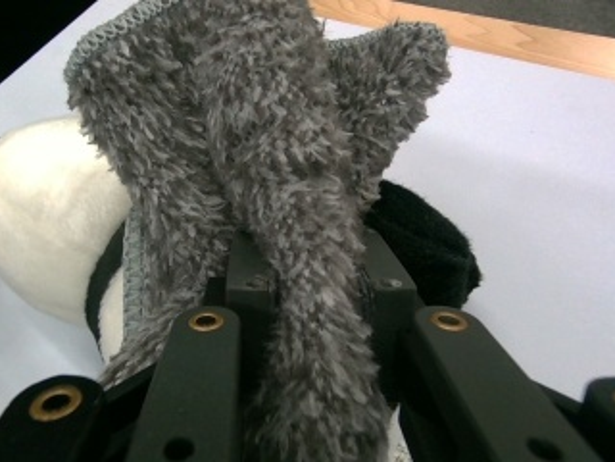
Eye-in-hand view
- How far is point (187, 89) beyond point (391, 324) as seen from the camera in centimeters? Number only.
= 2.5
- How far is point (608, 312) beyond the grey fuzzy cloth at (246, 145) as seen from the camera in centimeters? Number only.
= 13.1
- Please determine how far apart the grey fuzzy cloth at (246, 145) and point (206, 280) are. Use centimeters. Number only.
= 3.2
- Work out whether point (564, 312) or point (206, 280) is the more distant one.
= point (564, 312)
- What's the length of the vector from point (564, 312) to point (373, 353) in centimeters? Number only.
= 18.9
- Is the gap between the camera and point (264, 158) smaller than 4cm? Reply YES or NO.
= NO
